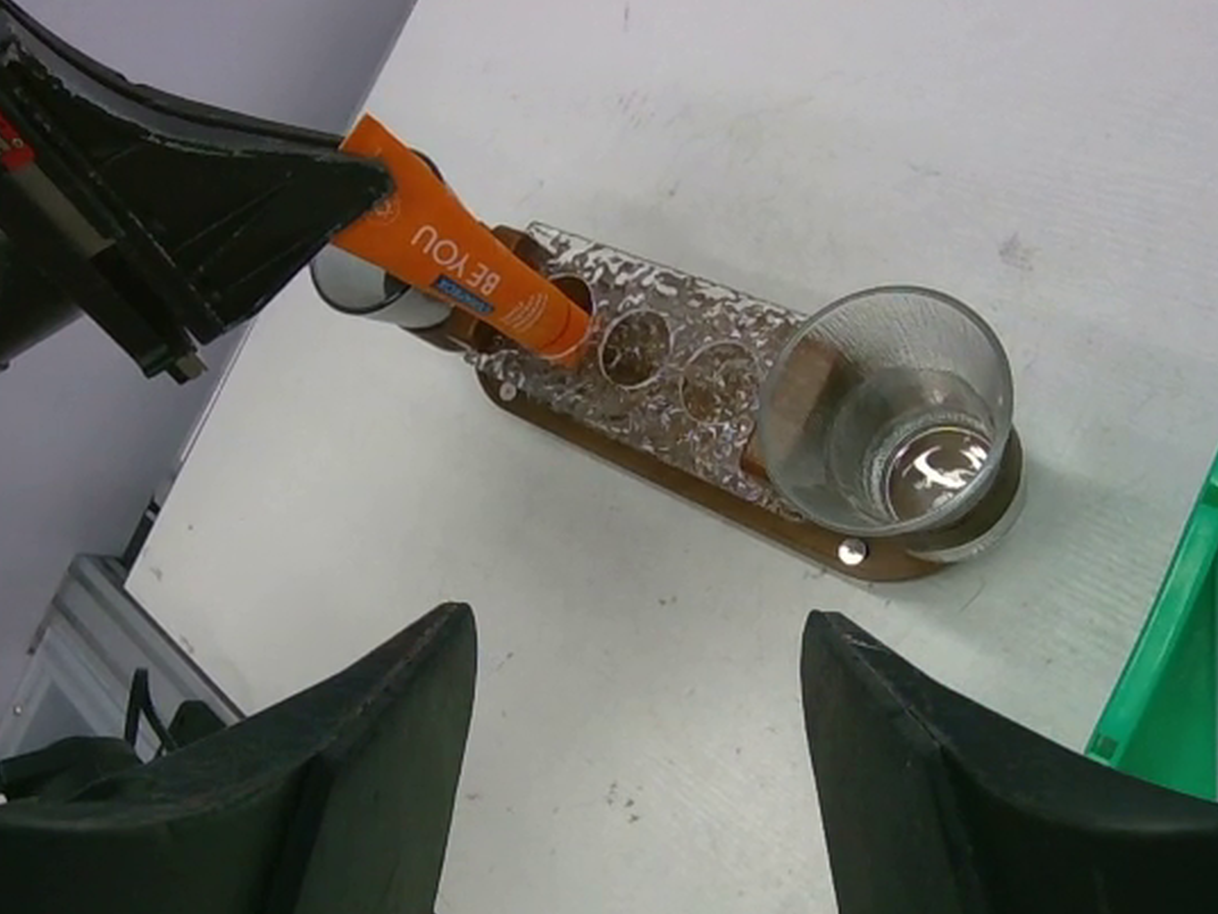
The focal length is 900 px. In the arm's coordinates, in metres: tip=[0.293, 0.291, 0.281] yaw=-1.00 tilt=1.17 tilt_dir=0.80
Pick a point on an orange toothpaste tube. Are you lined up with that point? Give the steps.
Orange toothpaste tube: pixel (416, 235)
Where the gripper would land if lowered vertically: (943, 702)
Gap right in the picture ~ -0.144 m
Gap up in the picture ~ 0.164 m
Picture right, in the arm's axes = (cos(yaw), sin(yaw)) = (cos(-1.00), sin(-1.00)) = (0.540, -0.841)
Picture up, in the arm's axes = (-sin(yaw), cos(yaw)) = (0.841, 0.540)
Move = gap right * picture right + gap up * picture up = -0.144 * (0.540, -0.841) + 0.164 * (0.841, 0.540) = (0.060, 0.210) m
Goal = tip + move = (0.293, 0.291) + (0.060, 0.210) = (0.353, 0.501) m
Distance to move = sqrt(0.060**2 + 0.210**2) = 0.218 m
Lined up (within 0.02 m)? 0.218 >= 0.02, so no
